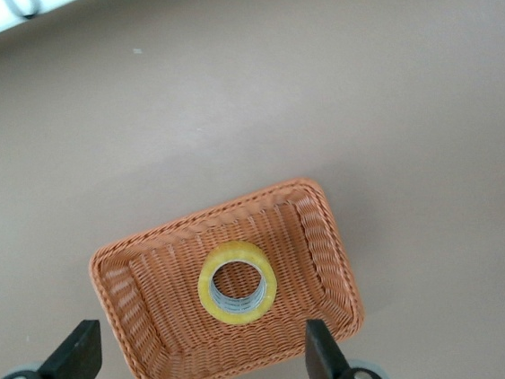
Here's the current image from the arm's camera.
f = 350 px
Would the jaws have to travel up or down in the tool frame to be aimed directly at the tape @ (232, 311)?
Down
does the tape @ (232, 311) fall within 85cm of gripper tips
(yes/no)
Yes
